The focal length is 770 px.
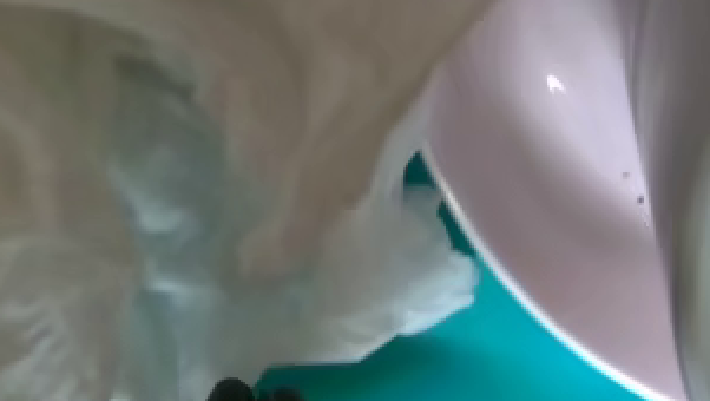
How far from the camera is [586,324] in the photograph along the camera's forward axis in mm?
103

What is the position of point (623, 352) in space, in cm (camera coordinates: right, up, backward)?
(3.4, -1.9, -10.6)

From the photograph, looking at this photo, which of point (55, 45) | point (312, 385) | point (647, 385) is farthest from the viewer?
point (312, 385)

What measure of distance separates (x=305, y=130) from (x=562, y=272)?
0.037 metres

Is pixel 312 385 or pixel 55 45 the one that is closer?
pixel 55 45

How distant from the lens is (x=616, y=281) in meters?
0.105

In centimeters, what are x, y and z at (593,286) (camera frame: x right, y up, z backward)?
(3.0, -1.1, -10.3)

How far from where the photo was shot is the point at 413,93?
0.091 meters

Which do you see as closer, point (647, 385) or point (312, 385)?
point (647, 385)

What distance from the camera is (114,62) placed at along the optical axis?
0.293 ft

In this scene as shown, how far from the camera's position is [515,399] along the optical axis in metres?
0.142

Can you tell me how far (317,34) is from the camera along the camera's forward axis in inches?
3.54

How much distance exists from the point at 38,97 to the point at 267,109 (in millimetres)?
27

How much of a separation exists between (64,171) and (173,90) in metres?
0.016

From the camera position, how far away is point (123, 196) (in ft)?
0.308

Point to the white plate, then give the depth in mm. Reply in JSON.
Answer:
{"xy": [567, 74], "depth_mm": 95}

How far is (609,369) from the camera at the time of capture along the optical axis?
0.347 ft
